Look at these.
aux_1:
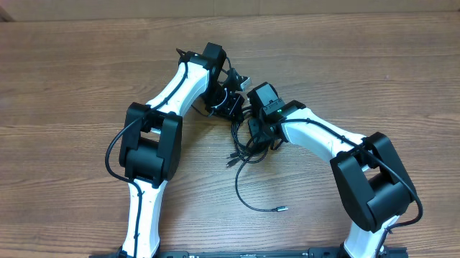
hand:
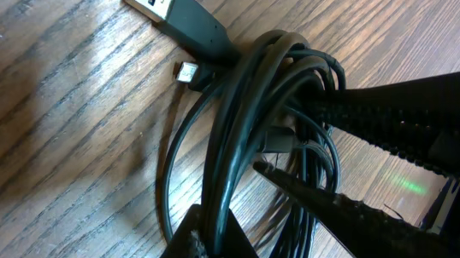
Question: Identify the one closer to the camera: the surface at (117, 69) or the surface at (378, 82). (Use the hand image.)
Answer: the surface at (117, 69)

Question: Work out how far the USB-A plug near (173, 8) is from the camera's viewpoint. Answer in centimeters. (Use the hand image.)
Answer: ~9.0 cm

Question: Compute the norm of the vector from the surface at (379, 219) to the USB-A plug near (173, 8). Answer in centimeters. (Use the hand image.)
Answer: ~9.7 cm

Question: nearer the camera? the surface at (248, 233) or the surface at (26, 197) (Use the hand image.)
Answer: the surface at (26, 197)

